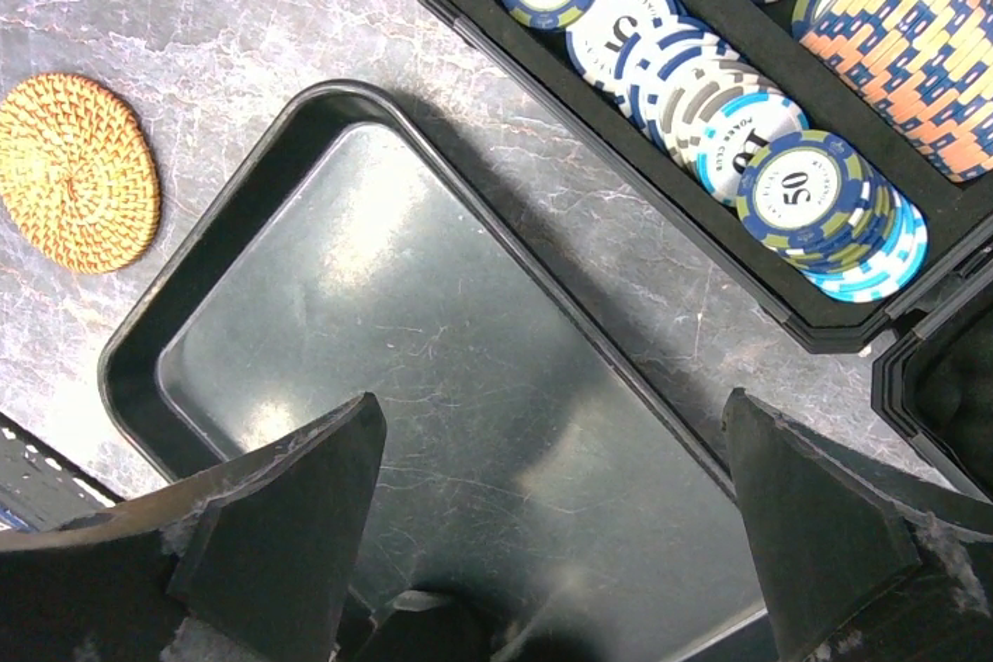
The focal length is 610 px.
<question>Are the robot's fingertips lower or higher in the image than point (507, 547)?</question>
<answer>In the image, the robot's fingertips appear higher than point (507, 547).</answer>
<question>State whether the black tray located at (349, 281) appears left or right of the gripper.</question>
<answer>Horizontally, the black tray located at (349, 281) is offset from the gripper to the left.</answer>
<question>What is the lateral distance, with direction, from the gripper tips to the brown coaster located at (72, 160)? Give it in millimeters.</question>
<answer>The side offset from the fingertips to the brown coaster located at (72, 160) works out to 247mm left.</answer>
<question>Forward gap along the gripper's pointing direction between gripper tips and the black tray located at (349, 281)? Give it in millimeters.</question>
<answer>Only counting the approach direction, the black tray located at (349, 281) is forward of the fingertip plane by 131mm.</answer>
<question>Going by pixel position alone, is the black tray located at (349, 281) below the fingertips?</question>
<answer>No.</answer>
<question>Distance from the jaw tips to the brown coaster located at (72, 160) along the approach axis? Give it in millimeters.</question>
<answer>In the pointing direction, the distance still to close between the jaws and the brown coaster located at (72, 160) is 183mm.</answer>
